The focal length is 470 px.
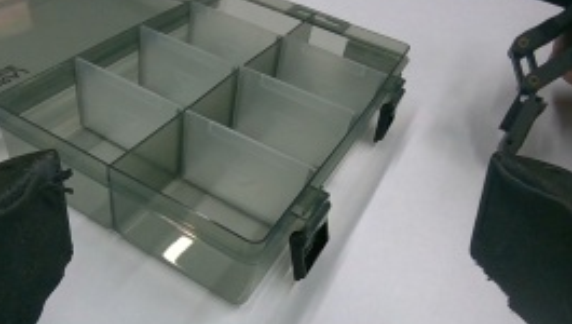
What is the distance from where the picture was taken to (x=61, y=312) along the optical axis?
0.534 feet

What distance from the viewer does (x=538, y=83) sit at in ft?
0.93

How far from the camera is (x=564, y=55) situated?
0.28 meters

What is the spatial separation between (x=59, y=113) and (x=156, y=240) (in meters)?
0.09

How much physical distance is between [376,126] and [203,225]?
15.2 centimetres

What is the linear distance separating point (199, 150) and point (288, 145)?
0.183 ft

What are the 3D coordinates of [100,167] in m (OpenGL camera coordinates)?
(-0.069, -0.002, -0.168)

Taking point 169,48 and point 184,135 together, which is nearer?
point 184,135

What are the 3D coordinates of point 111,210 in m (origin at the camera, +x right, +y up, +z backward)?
(-0.071, -0.020, -0.182)

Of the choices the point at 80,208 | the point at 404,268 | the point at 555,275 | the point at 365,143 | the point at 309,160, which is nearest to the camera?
the point at 555,275

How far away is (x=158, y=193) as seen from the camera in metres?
0.16

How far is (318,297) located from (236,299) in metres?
0.04

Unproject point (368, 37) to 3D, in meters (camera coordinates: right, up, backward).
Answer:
(0.050, 0.077, -0.306)

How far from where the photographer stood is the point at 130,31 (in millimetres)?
248

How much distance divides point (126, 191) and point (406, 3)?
40.3cm

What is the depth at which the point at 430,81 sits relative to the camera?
1.209 feet

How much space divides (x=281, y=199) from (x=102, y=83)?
0.10 metres

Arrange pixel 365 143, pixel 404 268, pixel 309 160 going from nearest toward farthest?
pixel 404 268
pixel 309 160
pixel 365 143

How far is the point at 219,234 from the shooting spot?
6.11 inches

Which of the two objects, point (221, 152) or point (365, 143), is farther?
point (365, 143)

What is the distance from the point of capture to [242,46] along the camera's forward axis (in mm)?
288

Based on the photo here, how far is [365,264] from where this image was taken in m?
0.21
